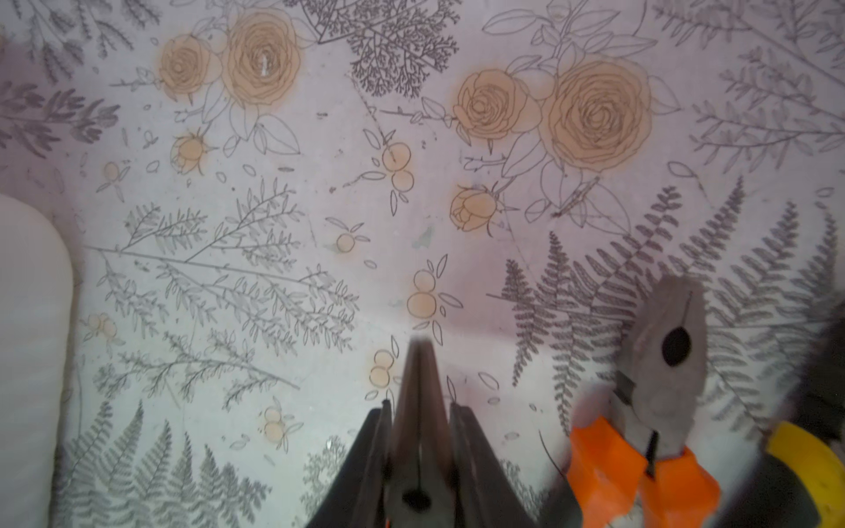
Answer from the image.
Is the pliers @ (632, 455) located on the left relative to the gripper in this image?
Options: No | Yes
No
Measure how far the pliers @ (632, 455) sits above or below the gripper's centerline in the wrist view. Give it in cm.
down 1.5 centimetres
